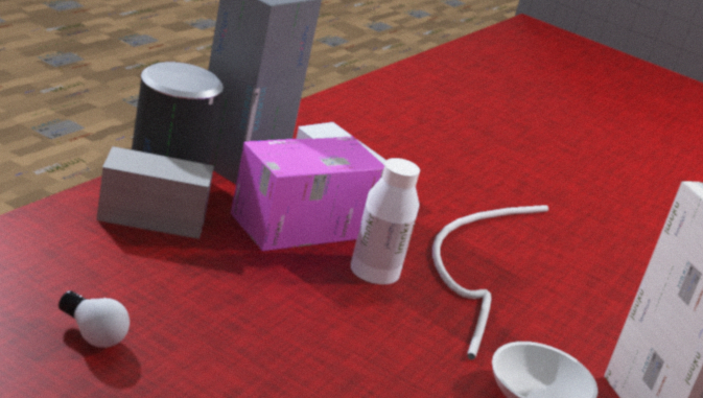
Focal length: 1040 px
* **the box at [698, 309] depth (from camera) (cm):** 76.3
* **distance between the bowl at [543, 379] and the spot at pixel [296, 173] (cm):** 27.3
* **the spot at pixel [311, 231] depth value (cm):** 95.0
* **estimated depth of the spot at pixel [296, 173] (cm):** 90.9
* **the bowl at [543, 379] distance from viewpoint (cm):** 84.1
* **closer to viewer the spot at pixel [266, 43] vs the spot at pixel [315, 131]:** spot at pixel [266, 43]
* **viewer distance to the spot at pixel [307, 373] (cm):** 79.1
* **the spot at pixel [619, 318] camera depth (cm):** 96.3
